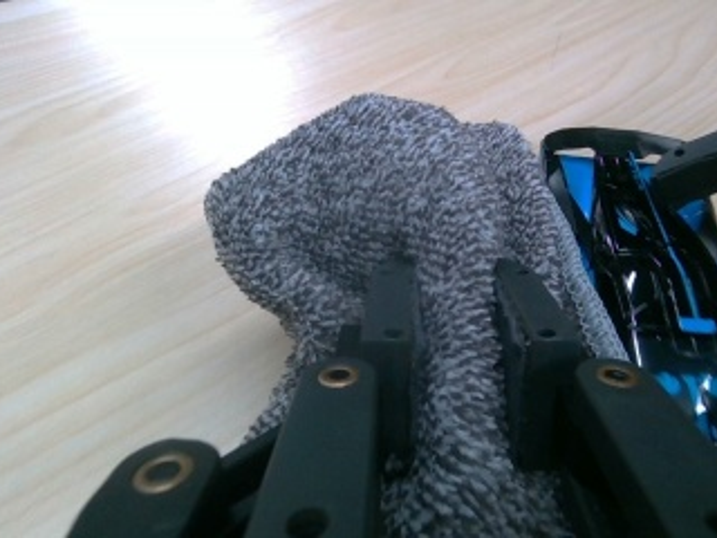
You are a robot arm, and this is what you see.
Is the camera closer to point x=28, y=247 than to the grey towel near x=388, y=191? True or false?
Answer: False.
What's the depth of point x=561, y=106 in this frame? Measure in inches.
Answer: 9.6
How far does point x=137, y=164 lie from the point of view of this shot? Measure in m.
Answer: 0.209
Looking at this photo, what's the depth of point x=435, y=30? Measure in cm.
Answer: 27.9
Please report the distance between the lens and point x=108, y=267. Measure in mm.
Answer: 179
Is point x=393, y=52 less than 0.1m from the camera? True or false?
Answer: False.
